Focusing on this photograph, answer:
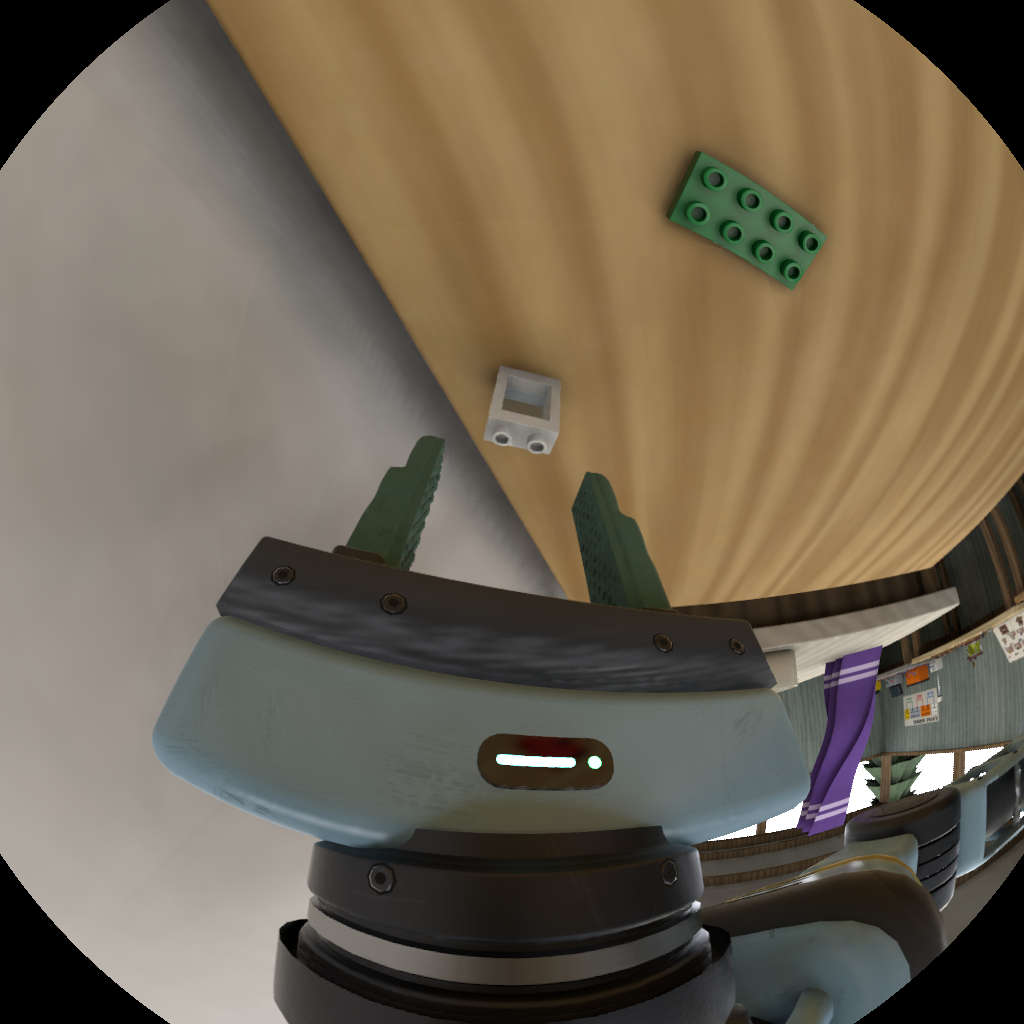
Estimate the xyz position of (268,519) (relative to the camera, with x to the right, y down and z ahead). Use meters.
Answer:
(-0.091, 0.003, 0.118)

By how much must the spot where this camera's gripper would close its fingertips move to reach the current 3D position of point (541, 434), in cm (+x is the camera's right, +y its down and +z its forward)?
(1.3, -1.9, 0.9)

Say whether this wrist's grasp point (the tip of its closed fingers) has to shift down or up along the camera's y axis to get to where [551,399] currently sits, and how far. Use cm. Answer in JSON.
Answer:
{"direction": "up", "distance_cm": 3.8}

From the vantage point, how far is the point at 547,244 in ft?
0.39

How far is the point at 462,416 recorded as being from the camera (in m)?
0.21

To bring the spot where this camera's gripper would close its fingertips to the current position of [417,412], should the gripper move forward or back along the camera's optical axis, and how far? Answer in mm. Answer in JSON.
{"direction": "forward", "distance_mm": 73}

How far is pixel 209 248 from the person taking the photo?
0.08 meters

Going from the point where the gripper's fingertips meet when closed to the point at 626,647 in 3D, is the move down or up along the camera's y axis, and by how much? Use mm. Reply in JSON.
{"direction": "down", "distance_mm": 40}

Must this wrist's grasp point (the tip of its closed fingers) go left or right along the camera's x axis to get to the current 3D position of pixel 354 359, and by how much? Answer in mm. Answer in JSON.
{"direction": "left", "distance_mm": 81}

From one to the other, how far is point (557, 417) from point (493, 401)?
30mm

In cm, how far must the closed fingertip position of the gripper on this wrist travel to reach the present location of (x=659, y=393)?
9.4

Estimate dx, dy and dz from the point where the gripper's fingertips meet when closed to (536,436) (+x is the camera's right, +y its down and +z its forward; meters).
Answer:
(0.011, -0.018, 0.008)

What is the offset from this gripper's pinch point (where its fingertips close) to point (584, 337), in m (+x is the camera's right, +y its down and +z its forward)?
(0.034, -0.065, 0.004)

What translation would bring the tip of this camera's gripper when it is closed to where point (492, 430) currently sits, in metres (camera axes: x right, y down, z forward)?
(-0.009, -0.021, 0.010)

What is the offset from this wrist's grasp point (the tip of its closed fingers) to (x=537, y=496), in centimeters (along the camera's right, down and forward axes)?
(1.9, 0.4, 11.8)

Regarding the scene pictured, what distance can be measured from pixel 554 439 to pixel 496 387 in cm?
3.7

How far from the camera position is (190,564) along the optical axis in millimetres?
85

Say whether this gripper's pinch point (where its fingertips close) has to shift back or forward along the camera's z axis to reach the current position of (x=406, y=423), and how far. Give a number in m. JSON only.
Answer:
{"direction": "forward", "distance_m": 0.061}

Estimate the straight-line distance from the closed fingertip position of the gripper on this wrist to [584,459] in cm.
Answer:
9.2

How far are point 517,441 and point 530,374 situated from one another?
0.04m
